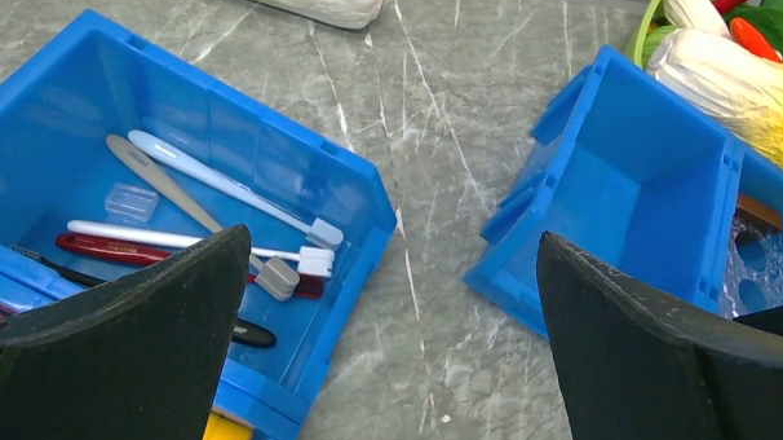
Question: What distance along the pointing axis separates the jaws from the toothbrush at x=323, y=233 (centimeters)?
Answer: Looks like 13.6 cm.

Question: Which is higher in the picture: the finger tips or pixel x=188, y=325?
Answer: The finger tips are higher in the picture.

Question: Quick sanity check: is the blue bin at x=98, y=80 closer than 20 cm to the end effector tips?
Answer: Nope.

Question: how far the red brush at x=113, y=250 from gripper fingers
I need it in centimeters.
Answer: 28.4 cm in a straight line.

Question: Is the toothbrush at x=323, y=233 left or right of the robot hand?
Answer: I'm going with left.

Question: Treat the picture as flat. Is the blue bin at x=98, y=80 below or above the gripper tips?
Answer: The blue bin at x=98, y=80 appears above the gripper tips in the picture.

